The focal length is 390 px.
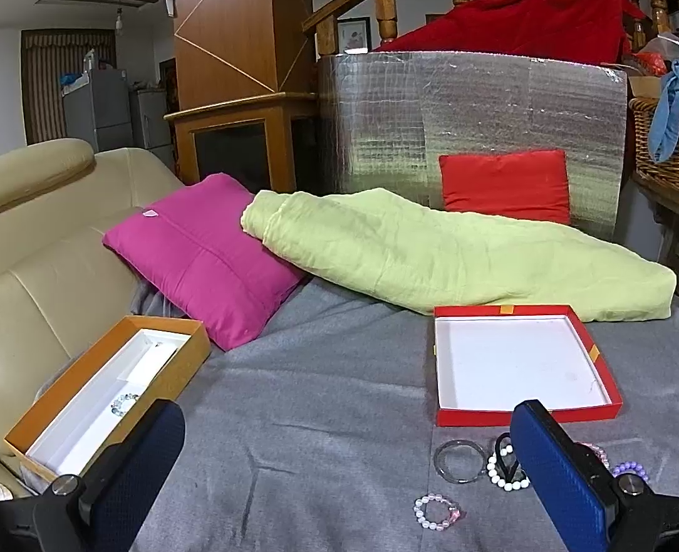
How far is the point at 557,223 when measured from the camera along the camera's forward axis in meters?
0.94

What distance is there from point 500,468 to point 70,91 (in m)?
5.04

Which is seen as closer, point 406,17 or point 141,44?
point 406,17

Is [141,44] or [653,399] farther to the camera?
[141,44]

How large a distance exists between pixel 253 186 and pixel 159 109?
4.28 m

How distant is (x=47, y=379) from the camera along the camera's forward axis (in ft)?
1.67

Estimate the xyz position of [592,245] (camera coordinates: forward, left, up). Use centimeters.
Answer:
(71.3, -55.4, 7.2)

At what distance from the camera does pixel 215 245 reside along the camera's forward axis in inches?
28.56

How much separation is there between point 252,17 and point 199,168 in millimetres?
538

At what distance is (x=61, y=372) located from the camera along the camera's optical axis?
1.743 ft

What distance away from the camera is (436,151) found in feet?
3.88

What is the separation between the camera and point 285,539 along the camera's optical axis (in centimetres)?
33.0

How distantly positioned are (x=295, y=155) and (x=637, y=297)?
3.335ft

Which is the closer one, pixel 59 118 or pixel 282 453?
pixel 282 453

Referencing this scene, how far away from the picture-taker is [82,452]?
41.3 centimetres

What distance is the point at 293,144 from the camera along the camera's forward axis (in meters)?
1.14

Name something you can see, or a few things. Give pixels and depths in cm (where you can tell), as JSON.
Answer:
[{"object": "red cushion", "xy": [505, 186], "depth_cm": 107.7}, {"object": "pale pink bracelet", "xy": [436, 512]}, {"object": "empty red tray", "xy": [520, 366], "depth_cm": 53.3}, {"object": "pink cushion", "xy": [204, 260], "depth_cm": 70.1}, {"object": "clear ring", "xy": [461, 459]}, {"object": "orange box", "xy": [44, 443], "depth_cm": 40.7}]

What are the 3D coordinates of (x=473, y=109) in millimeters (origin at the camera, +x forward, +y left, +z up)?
(1086, -420, 531)
